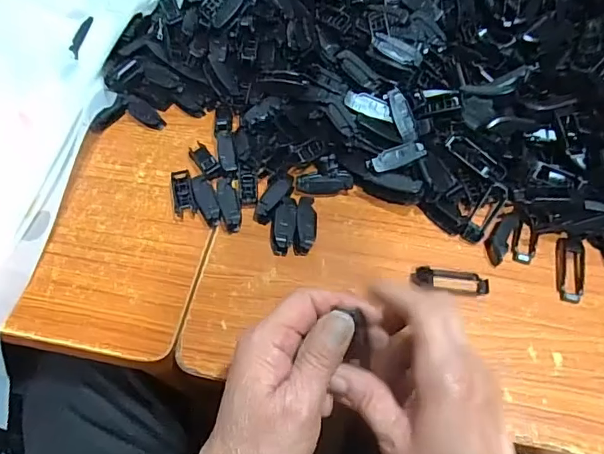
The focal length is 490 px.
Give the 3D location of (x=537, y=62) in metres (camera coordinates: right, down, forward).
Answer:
(0.216, -0.151, 0.458)

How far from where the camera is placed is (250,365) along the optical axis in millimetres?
265

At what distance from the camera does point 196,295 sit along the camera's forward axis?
393 mm

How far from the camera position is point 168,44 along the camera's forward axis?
493 millimetres

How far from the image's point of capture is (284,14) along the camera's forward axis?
19.41 inches

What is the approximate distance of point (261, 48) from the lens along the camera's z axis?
18.55 inches

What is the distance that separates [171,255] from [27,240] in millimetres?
129

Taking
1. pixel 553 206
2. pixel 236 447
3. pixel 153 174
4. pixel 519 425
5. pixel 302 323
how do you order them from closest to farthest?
pixel 236 447, pixel 302 323, pixel 519 425, pixel 553 206, pixel 153 174

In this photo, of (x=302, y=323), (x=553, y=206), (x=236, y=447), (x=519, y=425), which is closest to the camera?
(x=236, y=447)

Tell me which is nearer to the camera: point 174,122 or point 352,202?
point 352,202

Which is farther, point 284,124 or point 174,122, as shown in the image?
point 174,122

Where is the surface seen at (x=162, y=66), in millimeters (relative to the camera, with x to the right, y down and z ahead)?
(-142, -162, 490)

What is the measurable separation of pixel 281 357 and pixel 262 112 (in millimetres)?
255

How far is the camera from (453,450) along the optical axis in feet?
0.828

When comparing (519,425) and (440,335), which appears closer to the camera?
(440,335)

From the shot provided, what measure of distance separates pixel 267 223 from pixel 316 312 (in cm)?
15.4

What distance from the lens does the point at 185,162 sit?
0.464 meters

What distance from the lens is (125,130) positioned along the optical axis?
49.1 cm

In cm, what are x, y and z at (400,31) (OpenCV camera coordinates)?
(9.5, -18.9, 47.9)

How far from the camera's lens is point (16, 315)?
0.384 m

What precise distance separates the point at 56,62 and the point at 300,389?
17.02 inches

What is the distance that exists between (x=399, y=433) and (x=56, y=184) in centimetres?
35.8

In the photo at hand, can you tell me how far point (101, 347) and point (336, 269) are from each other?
0.637 feet
